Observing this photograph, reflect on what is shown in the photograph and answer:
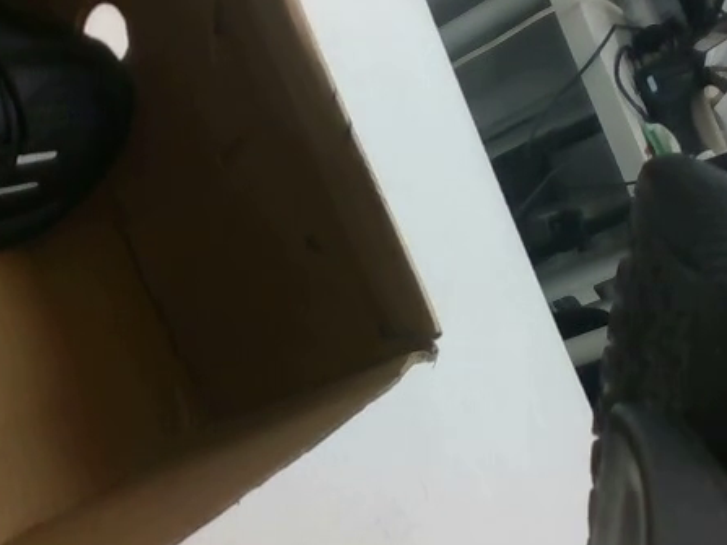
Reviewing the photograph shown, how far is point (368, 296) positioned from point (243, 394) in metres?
0.08

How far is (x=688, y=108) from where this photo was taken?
1.47 m

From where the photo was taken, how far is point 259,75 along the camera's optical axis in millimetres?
381

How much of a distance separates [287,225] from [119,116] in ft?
0.26

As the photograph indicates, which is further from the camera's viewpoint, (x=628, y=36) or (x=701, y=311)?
(x=628, y=36)

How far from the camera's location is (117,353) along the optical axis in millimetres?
411

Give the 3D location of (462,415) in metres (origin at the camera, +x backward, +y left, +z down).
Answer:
(-0.626, -0.063, 0.091)

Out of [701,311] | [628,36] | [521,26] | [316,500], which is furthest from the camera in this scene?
[628,36]

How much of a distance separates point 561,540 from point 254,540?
0.30 metres

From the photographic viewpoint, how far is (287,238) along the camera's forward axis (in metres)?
0.39

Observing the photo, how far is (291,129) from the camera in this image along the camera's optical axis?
0.38 m

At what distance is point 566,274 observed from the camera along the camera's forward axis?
2827 millimetres

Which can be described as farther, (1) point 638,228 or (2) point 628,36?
(2) point 628,36

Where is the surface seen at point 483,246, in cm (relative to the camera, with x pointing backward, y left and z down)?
(-74.0, -9.0, -2.0)

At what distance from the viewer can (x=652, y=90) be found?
1418 mm

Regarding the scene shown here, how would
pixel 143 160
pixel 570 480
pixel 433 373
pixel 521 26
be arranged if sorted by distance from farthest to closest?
pixel 521 26 > pixel 570 480 > pixel 433 373 > pixel 143 160

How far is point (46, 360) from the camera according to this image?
1.253ft

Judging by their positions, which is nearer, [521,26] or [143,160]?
[143,160]

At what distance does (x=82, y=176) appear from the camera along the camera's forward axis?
37.9cm

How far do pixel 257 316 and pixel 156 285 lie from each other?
0.174 ft

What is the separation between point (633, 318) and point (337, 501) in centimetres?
39.4

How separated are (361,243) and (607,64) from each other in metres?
1.02

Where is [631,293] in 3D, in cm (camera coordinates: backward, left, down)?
(-12.2, -3.3, 0.3)
